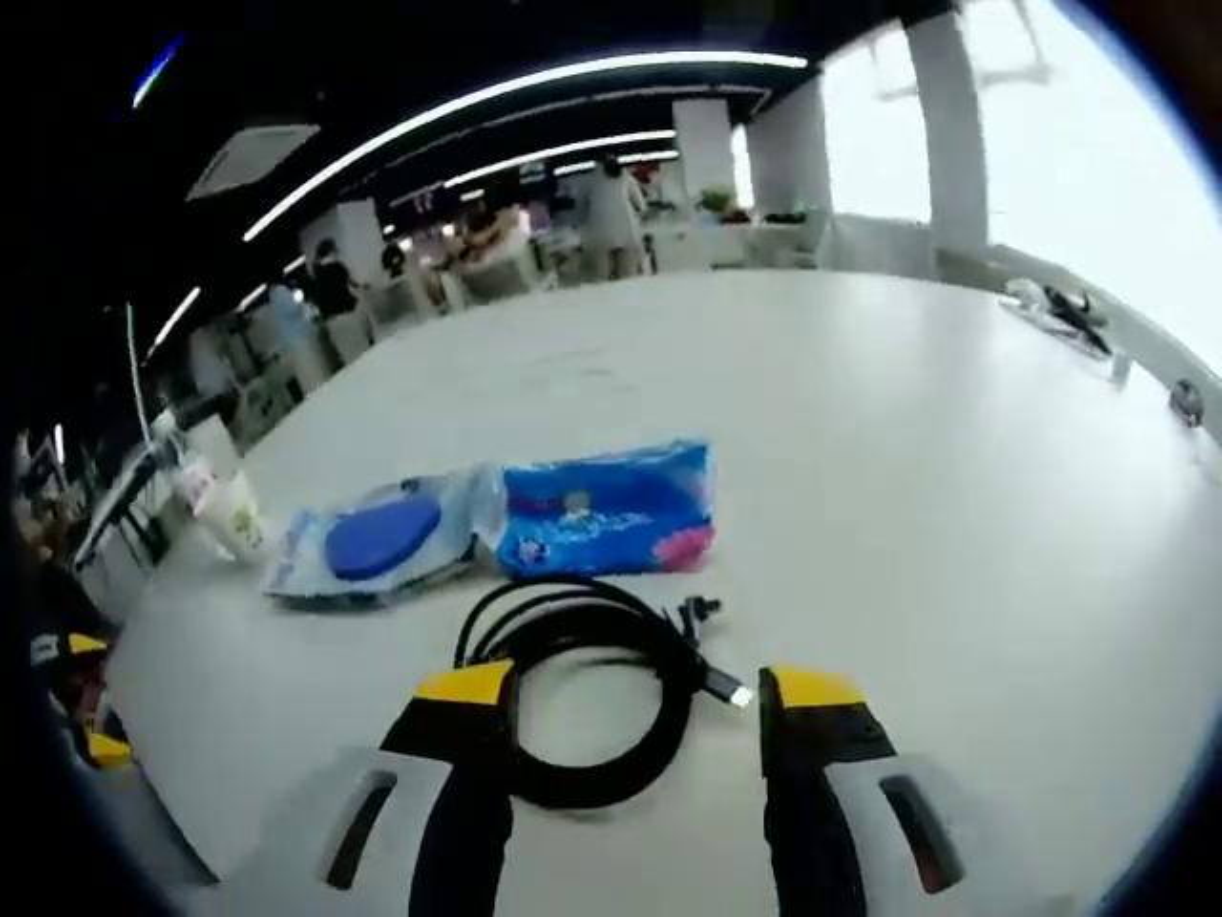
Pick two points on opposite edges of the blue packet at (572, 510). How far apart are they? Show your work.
True span ~ 14.0 cm
Opposite edges: (477, 515), (710, 503)
Span in pixels = sqrt((710 - 477)**2 + (515 - 503)**2) = 233 px
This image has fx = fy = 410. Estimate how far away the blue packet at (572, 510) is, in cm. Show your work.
Distance = focal length * true span / span in pixels = 410 * 14.0 / 233 = 24.6 cm
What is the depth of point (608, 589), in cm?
19.4
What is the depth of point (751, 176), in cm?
420.7
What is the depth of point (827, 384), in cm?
36.3
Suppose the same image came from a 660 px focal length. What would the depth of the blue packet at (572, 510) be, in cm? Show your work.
Distance = focal length * true span / span in pixels = 660 * 14.0 / 233 = 39.7 cm
